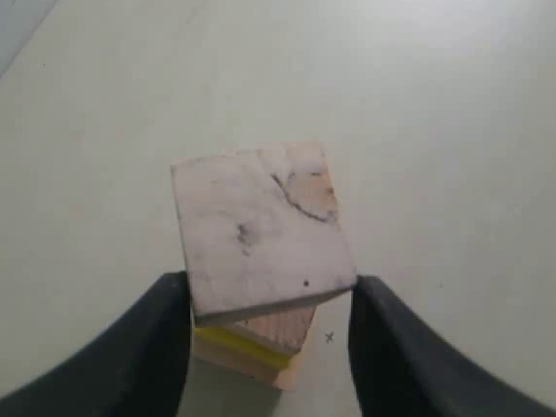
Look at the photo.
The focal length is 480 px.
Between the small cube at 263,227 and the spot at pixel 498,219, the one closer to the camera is the small cube at 263,227.
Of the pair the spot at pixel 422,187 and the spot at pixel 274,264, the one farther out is the spot at pixel 422,187.
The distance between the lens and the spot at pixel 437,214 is 0.438 meters.
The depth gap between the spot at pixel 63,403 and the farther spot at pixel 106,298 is 0.329 meters.
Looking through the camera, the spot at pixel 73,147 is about 0.437 meters away.
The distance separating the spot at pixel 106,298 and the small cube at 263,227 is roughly 0.322 meters.
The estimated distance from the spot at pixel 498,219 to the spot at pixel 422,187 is 0.072 meters.
